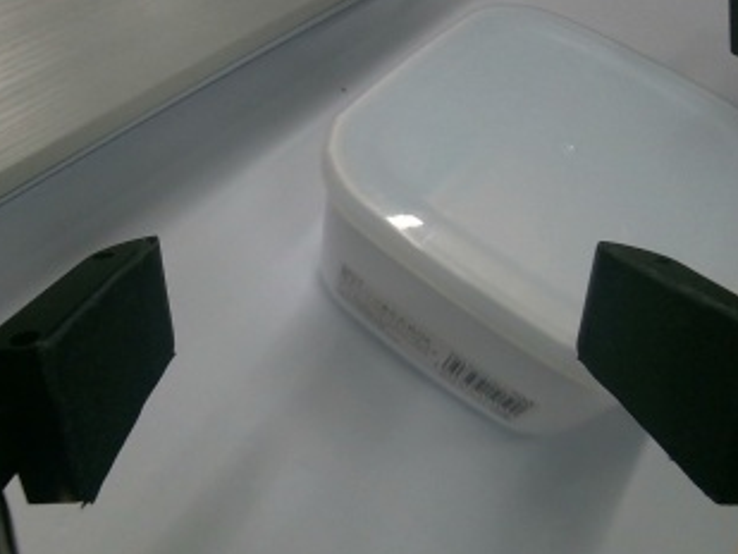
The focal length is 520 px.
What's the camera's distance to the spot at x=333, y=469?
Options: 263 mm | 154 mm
154 mm
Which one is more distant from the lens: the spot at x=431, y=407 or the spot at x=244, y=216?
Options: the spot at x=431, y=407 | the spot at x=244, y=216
the spot at x=244, y=216
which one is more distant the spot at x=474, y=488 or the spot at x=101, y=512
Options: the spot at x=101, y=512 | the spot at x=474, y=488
the spot at x=474, y=488
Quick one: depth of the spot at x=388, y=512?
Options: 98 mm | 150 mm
150 mm
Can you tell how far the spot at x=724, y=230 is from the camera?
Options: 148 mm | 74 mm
148 mm
